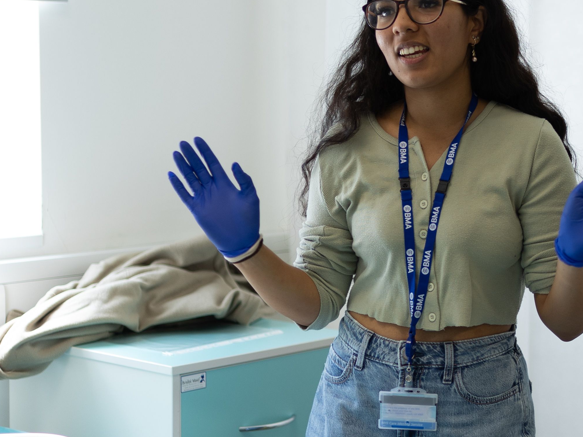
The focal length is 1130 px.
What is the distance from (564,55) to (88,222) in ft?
4.36

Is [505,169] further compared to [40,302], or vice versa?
[40,302]

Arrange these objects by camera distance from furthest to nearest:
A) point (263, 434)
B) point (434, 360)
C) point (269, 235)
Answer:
point (269, 235)
point (263, 434)
point (434, 360)

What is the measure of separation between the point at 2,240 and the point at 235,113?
809mm

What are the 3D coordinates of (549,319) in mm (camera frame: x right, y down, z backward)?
(421, 165, -1810)

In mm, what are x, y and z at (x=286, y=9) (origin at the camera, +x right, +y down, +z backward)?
(-11, -618, -3390)

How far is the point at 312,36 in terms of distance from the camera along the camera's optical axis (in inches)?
131

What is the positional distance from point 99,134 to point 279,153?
0.61 meters

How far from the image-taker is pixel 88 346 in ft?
8.87

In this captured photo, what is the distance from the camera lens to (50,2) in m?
2.96

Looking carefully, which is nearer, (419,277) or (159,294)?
(419,277)

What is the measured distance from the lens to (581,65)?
2.65 meters

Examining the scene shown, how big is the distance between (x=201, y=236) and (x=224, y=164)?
0.30 meters

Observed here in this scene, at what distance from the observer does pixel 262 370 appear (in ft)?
8.74

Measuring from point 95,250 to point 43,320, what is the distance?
14.8 inches

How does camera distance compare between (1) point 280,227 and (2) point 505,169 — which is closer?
(2) point 505,169

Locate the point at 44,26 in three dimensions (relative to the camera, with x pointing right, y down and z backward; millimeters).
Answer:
(-613, -481, -2948)

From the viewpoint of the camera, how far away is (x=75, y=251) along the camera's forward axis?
3083mm

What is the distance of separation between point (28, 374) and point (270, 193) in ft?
3.42

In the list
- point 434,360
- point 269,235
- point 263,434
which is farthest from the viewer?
point 269,235

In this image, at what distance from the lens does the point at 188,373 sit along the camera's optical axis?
8.25 feet

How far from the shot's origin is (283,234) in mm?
3481

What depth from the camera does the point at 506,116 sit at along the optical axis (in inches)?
73.5
